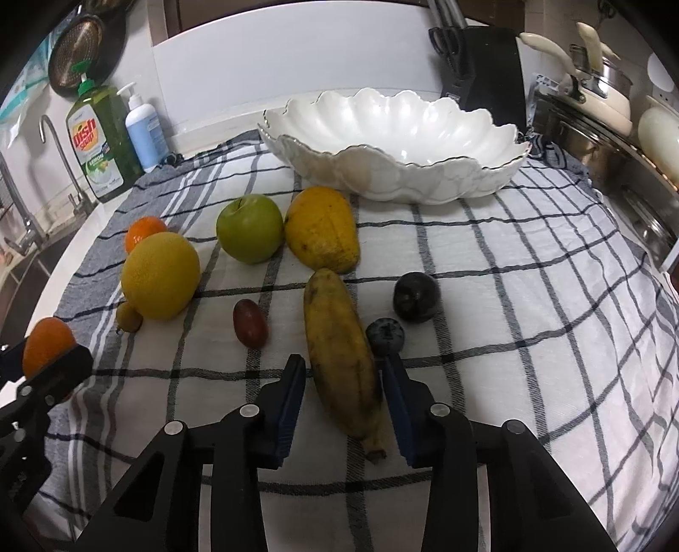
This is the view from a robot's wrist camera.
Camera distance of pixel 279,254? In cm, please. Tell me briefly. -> Looking through the camera, pixel 279,254 is about 18.8 centimetres away.
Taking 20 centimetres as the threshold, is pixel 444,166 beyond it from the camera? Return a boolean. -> false
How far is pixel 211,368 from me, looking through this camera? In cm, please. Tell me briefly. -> The range from the camera to pixel 211,368 is 13.4 centimetres.
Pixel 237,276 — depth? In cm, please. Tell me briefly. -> From where the picture was taken, pixel 237,276 is about 17.7 centimetres away.
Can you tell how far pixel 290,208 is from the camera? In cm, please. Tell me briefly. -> Looking through the camera, pixel 290,208 is about 17.5 centimetres away.
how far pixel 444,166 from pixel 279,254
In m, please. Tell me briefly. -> The direct distance between pixel 444,166 and pixel 279,254 works out to 0.130 metres.
